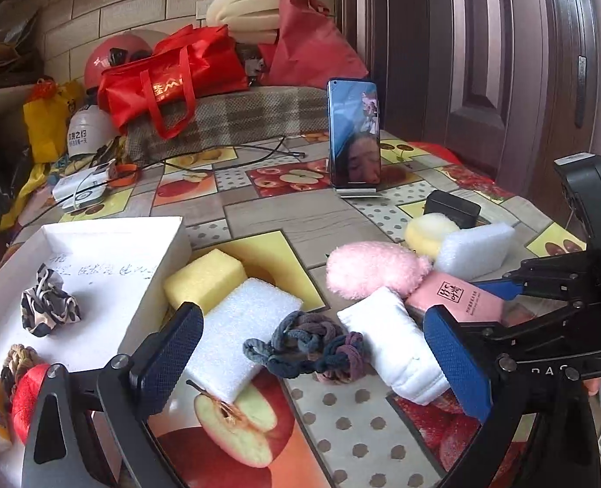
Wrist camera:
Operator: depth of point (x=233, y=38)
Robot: about 24.1 inches
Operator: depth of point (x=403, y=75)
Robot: about 26.8 inches
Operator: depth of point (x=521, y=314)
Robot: about 6.8 inches
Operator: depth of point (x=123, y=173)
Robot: about 18.0 inches
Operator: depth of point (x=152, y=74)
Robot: about 19.9 inches
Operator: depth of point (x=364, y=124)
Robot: about 13.4 inches
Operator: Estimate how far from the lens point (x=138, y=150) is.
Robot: about 23.4 inches
